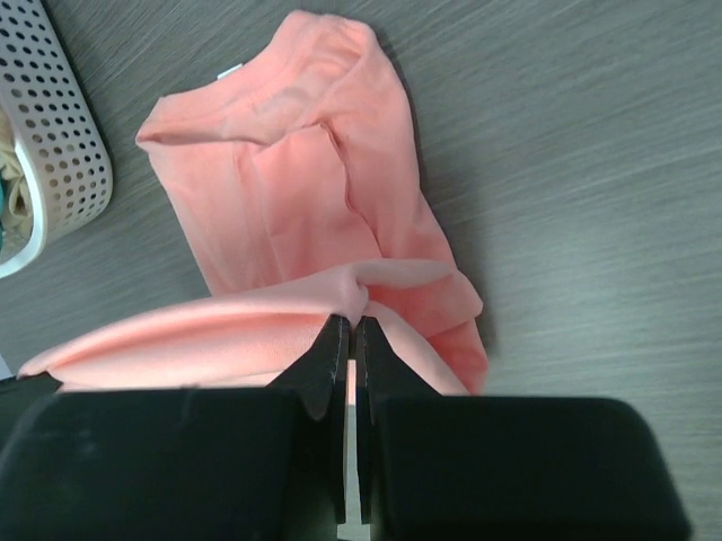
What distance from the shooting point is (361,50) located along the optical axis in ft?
0.867

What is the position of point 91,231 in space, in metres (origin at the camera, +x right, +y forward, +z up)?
(-0.289, 0.467, 0.041)

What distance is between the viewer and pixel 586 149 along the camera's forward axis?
0.780 feet

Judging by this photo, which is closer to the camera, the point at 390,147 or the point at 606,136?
the point at 606,136

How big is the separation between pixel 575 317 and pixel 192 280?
33.1 cm

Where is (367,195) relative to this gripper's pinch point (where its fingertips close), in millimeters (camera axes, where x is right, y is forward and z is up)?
(6, 141, 67)

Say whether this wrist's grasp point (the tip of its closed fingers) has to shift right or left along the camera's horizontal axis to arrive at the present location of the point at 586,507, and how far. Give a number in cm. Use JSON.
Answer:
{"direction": "right", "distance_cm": 1.8}

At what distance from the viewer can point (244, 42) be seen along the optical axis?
0.309 meters

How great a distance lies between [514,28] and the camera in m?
0.233

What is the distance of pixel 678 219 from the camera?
0.229 metres

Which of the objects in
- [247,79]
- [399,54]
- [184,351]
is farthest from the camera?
[247,79]

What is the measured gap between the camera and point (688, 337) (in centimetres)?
24.6

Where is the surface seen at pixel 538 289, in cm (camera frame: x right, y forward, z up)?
(11.0, 27.6, -1.2)

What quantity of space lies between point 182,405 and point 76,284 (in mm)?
584

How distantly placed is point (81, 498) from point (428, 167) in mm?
270

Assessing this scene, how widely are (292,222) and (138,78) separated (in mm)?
190

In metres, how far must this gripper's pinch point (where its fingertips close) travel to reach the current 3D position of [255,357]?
0.072

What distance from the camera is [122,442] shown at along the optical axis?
32mm

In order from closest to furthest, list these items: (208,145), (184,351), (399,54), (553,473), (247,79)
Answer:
(553,473), (184,351), (399,54), (247,79), (208,145)

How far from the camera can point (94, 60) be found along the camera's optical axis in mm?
379

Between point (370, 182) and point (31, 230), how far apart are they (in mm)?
300

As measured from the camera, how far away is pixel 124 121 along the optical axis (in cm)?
38.8

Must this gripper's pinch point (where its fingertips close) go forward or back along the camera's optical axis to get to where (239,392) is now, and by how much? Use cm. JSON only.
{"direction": "back", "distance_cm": 11.4}

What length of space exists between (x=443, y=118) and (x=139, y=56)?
261 mm

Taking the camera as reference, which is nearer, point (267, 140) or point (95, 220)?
point (267, 140)

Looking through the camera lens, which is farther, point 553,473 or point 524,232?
point 524,232

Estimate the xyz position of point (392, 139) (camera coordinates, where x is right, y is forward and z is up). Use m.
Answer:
(0.018, 0.273, 0.081)
